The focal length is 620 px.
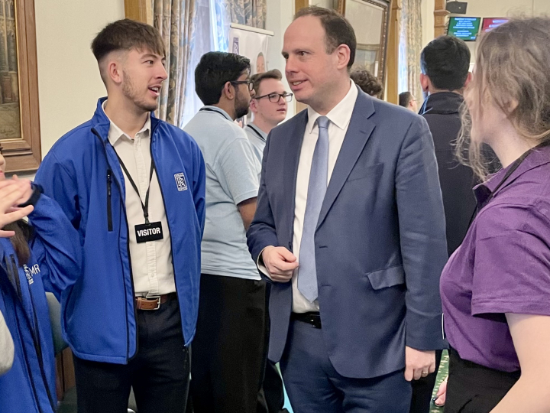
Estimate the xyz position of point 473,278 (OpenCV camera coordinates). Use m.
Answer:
(0.37, 0.14, 1.16)

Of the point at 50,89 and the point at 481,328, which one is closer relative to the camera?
the point at 481,328

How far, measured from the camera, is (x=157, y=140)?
2.33 meters

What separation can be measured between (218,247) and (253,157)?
0.46 meters

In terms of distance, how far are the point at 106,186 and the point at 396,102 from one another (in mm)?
7409

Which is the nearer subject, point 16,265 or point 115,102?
point 16,265

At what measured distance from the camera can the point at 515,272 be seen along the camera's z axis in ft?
3.55

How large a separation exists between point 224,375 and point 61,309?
1104mm

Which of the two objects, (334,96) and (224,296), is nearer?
(334,96)

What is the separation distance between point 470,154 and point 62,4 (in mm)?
2519

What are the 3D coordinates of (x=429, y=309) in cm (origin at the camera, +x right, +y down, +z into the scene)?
(46, 30, 183)

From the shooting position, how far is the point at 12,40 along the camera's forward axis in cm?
287

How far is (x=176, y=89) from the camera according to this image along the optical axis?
433cm

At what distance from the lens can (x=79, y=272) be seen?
2.05 m

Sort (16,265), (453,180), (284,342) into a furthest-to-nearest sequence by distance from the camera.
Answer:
(453,180) → (284,342) → (16,265)

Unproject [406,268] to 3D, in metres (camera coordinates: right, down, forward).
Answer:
(0.40, 0.19, 1.87)

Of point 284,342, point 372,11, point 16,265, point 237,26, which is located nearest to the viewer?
point 16,265

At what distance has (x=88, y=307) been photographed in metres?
2.11

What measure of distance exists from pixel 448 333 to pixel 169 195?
1249 mm

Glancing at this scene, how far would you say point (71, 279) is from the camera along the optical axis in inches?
79.9

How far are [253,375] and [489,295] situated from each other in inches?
83.8

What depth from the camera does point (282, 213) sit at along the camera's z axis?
2.05 meters

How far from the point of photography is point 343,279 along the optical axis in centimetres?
188
